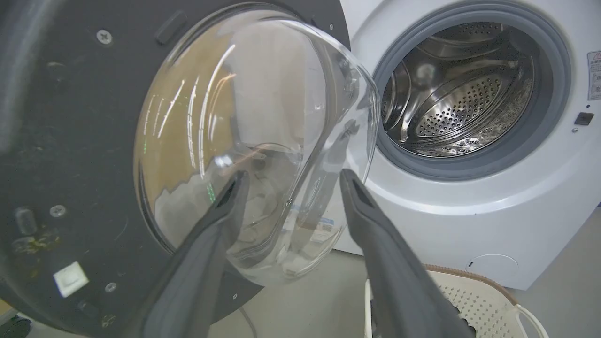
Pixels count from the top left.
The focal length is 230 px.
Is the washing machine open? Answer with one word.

Yes

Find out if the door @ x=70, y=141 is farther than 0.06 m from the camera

yes

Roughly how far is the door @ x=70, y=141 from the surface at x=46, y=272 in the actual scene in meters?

0.089 m

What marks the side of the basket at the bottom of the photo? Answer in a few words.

Rows of small holes

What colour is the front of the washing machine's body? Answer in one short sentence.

The front of the machine's body is white.

